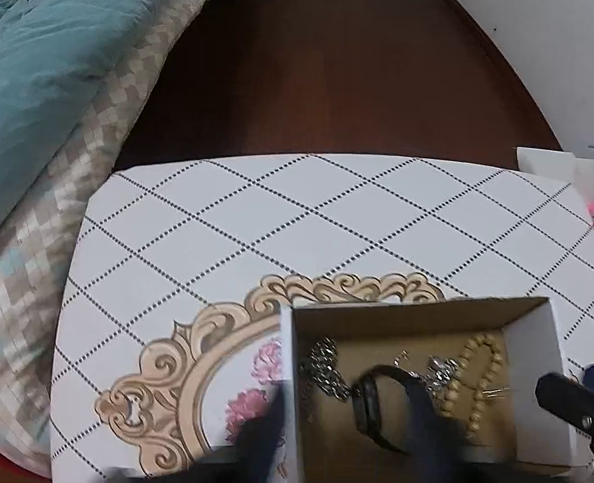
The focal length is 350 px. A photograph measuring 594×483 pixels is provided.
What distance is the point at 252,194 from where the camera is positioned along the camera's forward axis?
0.32 metres

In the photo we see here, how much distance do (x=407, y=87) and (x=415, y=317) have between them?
1102mm

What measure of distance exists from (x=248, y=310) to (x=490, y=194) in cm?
26.0

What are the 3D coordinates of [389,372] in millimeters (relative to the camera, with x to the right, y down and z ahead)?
(63, 89, 218)

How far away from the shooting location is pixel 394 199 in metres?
0.31

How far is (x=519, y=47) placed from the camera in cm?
99.8

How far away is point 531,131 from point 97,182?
1.29m

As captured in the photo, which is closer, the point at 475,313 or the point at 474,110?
the point at 475,313

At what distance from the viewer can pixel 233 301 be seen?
26.7 cm

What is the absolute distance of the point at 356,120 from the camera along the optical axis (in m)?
1.00

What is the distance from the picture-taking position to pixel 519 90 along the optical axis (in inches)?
41.31

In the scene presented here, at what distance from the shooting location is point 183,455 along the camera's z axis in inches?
8.27

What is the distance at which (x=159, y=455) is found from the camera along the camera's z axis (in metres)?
0.21

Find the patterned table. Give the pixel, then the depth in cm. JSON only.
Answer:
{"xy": [286, 220], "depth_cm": 30.1}

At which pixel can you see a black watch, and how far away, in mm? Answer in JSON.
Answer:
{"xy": [371, 407], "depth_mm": 194}

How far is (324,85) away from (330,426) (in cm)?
109.2

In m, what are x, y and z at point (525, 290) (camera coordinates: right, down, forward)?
(0.205, 0.038, 0.262)

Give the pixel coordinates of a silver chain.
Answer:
[326, 373]

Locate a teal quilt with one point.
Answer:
(4,85)

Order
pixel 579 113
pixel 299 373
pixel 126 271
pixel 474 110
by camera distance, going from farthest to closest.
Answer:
pixel 474 110 → pixel 579 113 → pixel 126 271 → pixel 299 373

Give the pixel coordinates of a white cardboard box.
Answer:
(546, 367)

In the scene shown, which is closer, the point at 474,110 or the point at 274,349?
the point at 274,349

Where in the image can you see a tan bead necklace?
[484, 378]
